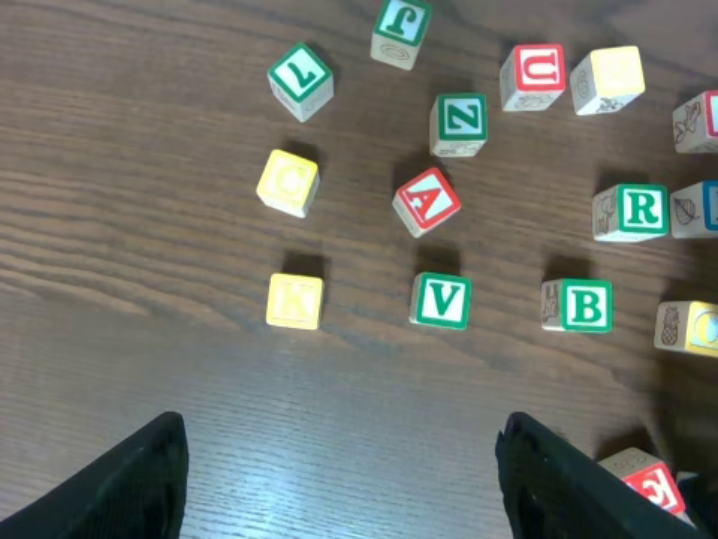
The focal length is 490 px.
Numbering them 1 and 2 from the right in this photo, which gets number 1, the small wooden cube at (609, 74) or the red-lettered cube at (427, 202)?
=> the small wooden cube
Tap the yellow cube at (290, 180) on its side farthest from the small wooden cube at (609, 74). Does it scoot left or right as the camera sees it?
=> right
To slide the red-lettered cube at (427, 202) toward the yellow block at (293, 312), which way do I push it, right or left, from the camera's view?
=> left
